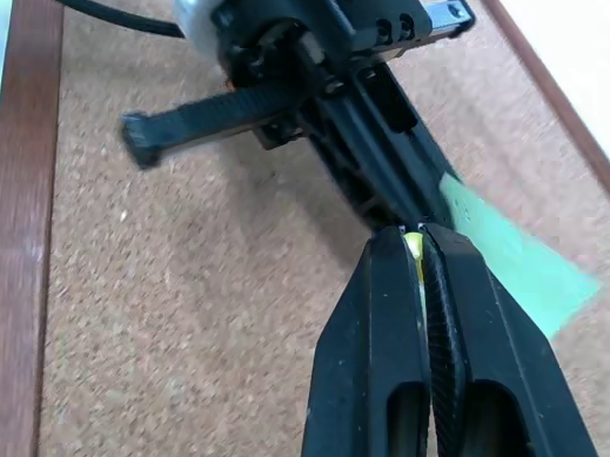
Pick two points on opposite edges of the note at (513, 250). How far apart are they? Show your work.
Actual size ≈ 5.0 cm
Edge pixels: (442, 178), (576, 313)
Apparent size = √((576 - 442)² + (313 - 178)²) = 190 px
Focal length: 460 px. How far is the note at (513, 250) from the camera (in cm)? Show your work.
Depth = focal length · actual size / apparent size = 460 · 5.0 / 190 = 12.1 cm
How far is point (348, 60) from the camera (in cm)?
11.9
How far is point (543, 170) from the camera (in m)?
0.250
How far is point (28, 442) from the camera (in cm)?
11.7
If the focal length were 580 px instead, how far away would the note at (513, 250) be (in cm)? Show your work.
Depth = focal length · actual size / apparent size = 580 · 5.0 / 190 = 15.3 cm
